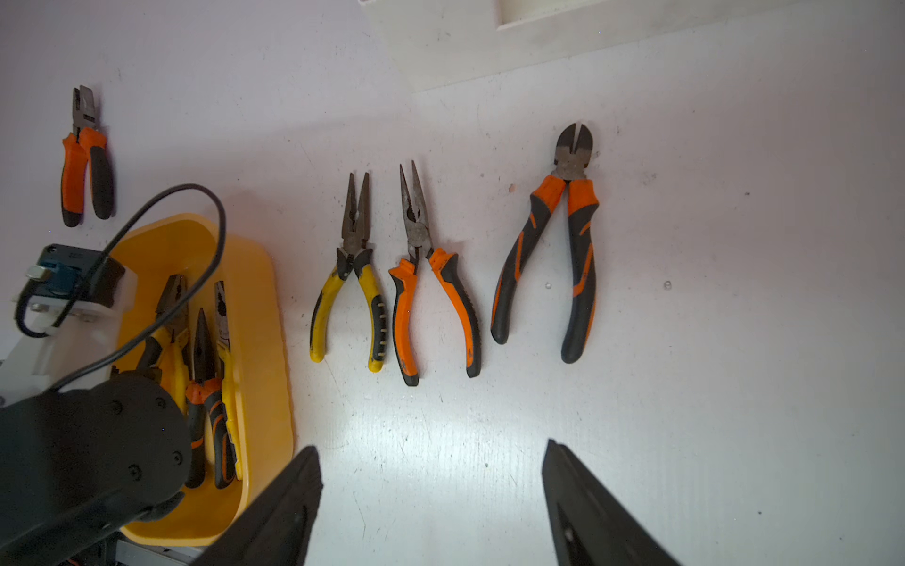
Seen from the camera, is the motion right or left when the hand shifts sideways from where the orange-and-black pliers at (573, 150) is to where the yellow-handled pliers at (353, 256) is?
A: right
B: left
B: left

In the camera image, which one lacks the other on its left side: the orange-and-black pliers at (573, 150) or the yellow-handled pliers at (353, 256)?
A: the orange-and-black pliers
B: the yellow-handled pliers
B: the yellow-handled pliers

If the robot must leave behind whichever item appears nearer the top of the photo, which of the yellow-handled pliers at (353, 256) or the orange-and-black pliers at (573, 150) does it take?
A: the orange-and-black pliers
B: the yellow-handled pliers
B: the yellow-handled pliers

